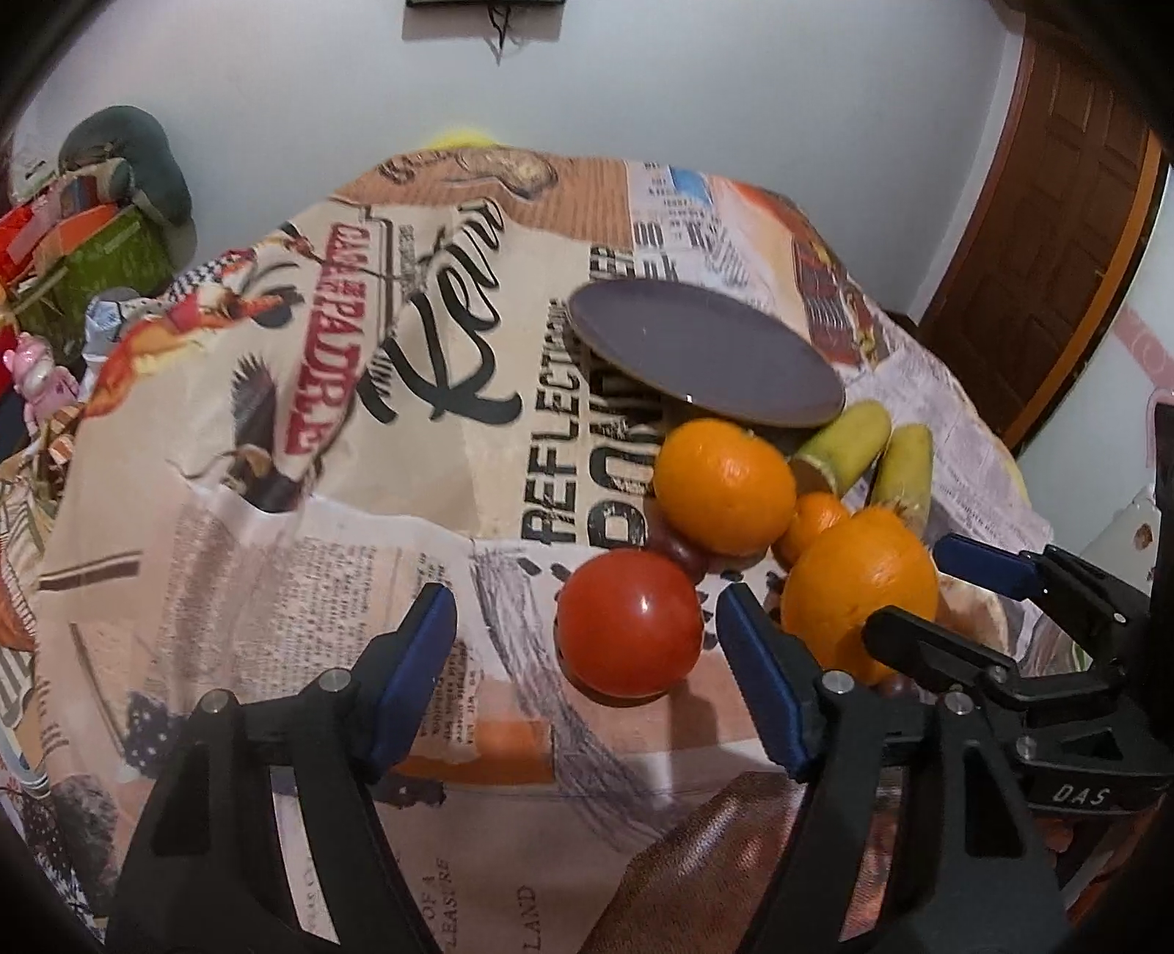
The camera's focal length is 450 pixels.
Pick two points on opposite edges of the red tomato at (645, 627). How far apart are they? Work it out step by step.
True span ≈ 4.8 cm
Opposite edges: (555, 627), (704, 627)
Apparent span = 704 - 555 = 149 px
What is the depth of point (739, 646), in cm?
9.4
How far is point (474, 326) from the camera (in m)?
0.278
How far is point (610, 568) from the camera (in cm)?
13.9
